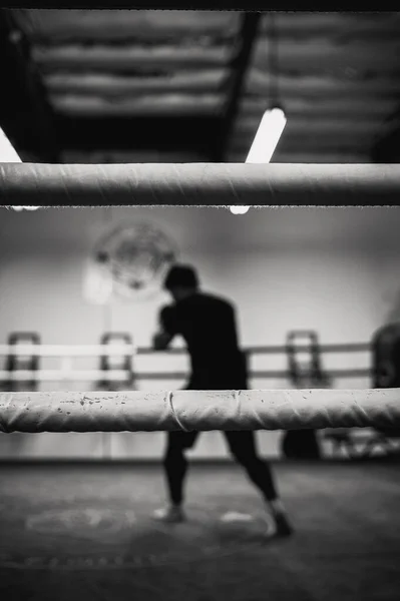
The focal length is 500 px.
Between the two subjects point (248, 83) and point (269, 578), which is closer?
point (269, 578)

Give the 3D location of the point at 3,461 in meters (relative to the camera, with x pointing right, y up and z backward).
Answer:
(-1.98, -1.62, -5.04)

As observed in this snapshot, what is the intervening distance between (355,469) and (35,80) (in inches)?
175

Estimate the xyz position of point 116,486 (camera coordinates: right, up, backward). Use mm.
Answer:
(-635, -1419, -3805)

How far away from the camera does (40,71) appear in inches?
171

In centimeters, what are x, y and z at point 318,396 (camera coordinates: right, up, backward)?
(25, -20, -103)

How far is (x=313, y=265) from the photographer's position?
6.11 meters

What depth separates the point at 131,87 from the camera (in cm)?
459

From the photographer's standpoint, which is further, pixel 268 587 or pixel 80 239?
pixel 80 239

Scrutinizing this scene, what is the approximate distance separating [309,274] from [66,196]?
5.29 metres

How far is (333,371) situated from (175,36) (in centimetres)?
389

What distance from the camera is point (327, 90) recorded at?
4.66m

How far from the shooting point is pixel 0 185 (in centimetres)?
106

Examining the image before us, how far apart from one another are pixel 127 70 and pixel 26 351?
9.96 feet

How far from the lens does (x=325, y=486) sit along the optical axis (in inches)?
148

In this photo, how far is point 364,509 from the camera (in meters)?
2.95

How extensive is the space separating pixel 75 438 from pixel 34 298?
67.1 inches

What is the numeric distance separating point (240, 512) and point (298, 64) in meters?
3.62

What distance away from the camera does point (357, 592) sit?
165 centimetres

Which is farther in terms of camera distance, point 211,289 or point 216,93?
point 211,289

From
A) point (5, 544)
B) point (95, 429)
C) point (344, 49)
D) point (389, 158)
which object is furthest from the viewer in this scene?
point (389, 158)

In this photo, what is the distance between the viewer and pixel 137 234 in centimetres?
602

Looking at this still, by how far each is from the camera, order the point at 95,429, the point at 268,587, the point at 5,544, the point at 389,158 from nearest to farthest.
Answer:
the point at 95,429, the point at 268,587, the point at 5,544, the point at 389,158
